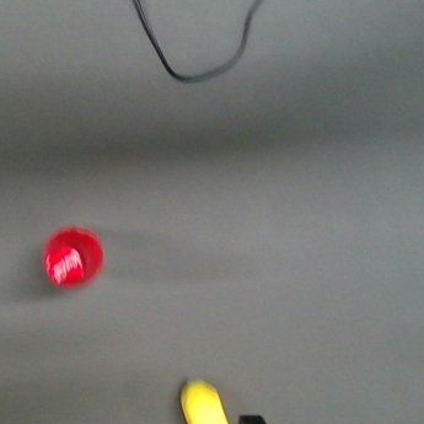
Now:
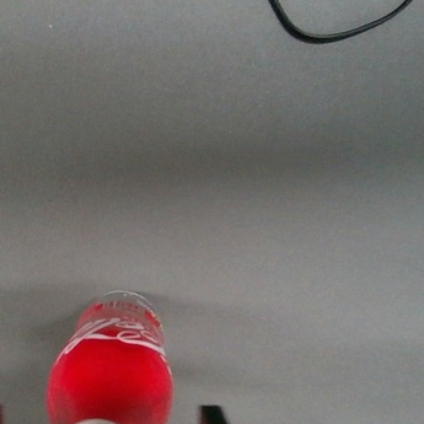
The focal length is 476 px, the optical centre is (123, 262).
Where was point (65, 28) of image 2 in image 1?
[42, 72]
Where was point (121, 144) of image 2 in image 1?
[76, 140]
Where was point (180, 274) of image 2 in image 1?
[112, 215]
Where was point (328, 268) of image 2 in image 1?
[199, 210]
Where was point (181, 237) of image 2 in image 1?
[112, 194]
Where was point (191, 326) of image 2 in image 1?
[120, 246]
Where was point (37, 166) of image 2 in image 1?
[27, 153]
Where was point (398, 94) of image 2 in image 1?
[234, 109]
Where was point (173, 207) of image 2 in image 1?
[108, 176]
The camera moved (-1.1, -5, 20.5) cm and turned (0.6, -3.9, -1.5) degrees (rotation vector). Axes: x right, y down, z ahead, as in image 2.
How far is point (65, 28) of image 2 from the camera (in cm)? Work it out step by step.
In image 1: (42, 72)
Lens distortion: small
Corrected for the turn = (42, 72) rotated by (-0.6, 3.9, 1.5) degrees = (80, 78)
Parallax in y = 78 - 28 = 50 px
Pixels from centre = 78 - 262 = -184 px
Depth = (focal length * move down - pixels from centre * move ahead) / parallax = (476 * (-5) - (-184) * 20.5) / 50 = (-2380 - (-3772)) / 50 = 1392 / 50 = 27.8 cm
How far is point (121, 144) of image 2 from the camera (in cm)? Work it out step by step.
In image 1: (76, 140)
Lens distortion: small
Corrected for the turn = (76, 140) rotated by (-0.6, 3.9, 1.5) degrees = (112, 145)
Parallax in x = 112 - 121 = -9 px, too small to triangulate
Estimated depth: about 28.4 cm
